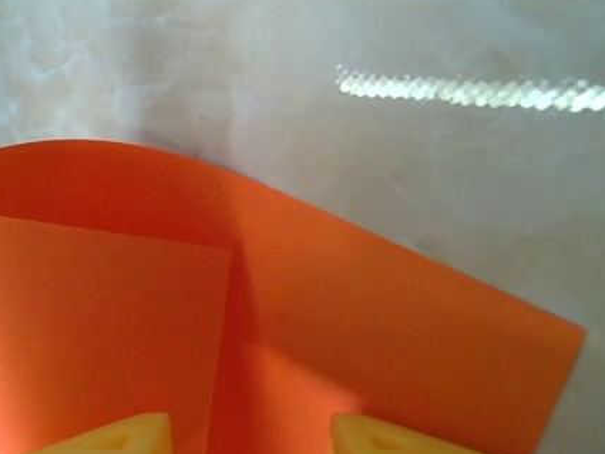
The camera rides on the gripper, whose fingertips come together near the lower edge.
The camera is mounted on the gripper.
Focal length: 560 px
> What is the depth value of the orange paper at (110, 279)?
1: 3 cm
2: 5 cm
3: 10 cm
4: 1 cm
3
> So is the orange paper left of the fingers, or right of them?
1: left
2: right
1
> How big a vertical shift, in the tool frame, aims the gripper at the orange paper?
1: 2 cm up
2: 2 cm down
1
